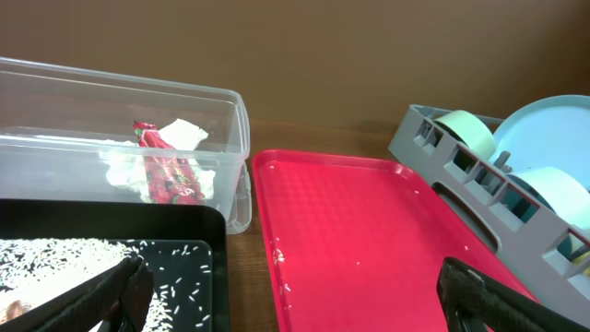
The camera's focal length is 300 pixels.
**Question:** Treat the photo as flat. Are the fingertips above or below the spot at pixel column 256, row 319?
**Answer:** Above

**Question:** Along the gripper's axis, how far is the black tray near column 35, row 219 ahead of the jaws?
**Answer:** Roughly 0.15 m

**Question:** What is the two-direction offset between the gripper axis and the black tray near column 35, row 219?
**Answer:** Left by 0.24 m / down by 0.09 m

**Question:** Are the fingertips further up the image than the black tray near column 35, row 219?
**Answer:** No

